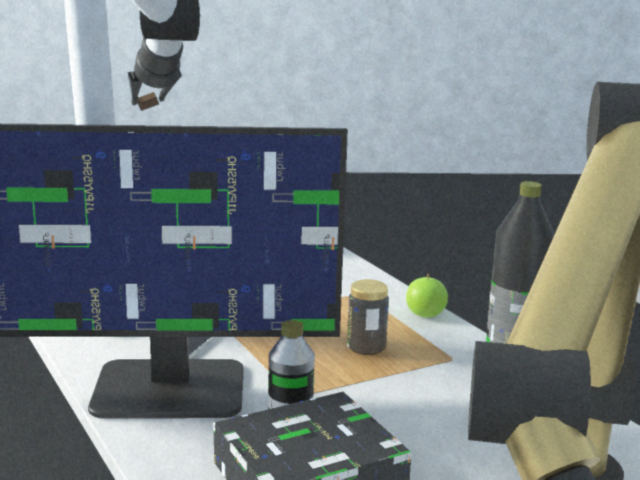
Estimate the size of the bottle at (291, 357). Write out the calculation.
Real size ≈ 11.4 cm
Opposite edges: (291, 320), (291, 403)
Size in the image = 403 - 320 = 83 px
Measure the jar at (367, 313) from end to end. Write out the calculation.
Real size ≈ 12.2 cm
Opposite edges: (366, 354), (369, 279)
Size in the image = √((369 - 366)² + (354 - 279)²) = 75 px
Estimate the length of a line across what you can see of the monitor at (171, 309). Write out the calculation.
Real size ≈ 41.0 cm
Opposite edges: (170, 417), (174, 126)
Size in the image = √((174 - 170)² + (417 - 126)²) = 291 px
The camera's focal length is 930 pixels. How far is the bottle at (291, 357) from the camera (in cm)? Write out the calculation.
Distance from the camera = focal length × real size / size in the image = 930 × 11.4 / 83 = 127.7 cm
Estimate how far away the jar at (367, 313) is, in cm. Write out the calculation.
Distance from the camera = focal length × real size / size in the image = 930 × 12.2 / 75 = 151.3 cm
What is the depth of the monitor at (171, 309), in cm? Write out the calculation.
Distance from the camera = focal length × real size / size in the image = 930 × 41.0 / 291 = 131.0 cm
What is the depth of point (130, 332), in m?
1.357
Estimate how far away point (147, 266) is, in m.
1.323
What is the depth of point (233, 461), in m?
1.147
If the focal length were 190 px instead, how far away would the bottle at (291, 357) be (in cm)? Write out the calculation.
Distance from the camera = focal length × real size / size in the image = 190 × 11.4 / 83 = 26.1 cm
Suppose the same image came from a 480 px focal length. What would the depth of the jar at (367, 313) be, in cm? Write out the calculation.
Distance from the camera = focal length × real size / size in the image = 480 × 12.2 / 75 = 78.1 cm
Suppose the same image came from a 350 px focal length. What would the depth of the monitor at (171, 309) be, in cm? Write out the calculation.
Distance from the camera = focal length × real size / size in the image = 350 × 41.0 / 291 = 49.3 cm
